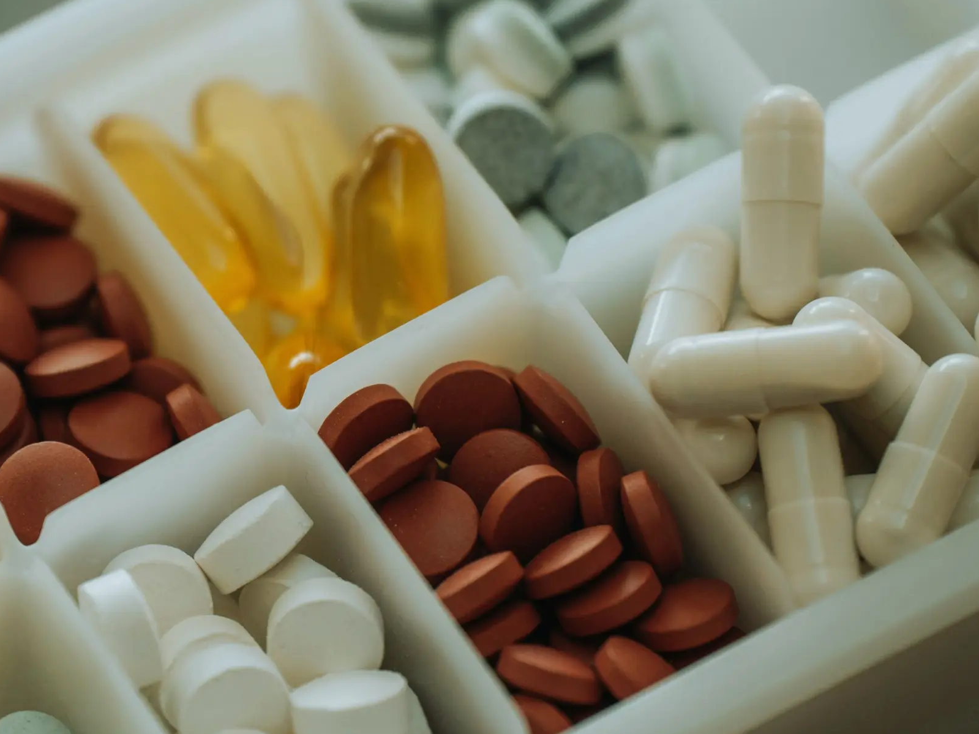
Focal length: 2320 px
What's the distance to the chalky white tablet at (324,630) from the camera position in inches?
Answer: 7.5 inches
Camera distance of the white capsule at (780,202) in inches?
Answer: 7.9 inches
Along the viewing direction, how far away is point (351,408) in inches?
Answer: 7.8 inches
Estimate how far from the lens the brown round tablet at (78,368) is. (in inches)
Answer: 8.2 inches
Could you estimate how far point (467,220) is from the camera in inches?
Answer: 8.6 inches
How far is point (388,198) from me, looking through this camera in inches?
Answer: 8.4 inches
